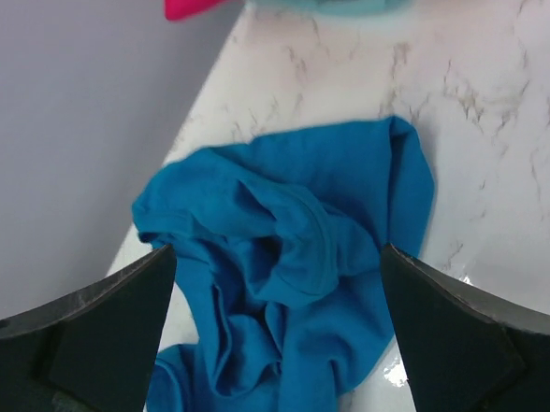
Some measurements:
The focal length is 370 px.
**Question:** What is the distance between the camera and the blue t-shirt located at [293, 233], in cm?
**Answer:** Around 21.1 cm.

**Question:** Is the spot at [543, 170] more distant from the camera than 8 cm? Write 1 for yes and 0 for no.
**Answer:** 1

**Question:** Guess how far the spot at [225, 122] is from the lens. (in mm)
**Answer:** Around 351 mm.

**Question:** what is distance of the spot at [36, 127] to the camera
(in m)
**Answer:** Around 0.373 m.

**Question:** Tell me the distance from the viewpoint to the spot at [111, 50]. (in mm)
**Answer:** Around 370 mm.

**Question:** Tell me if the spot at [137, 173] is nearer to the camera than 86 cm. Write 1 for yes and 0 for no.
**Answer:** 1

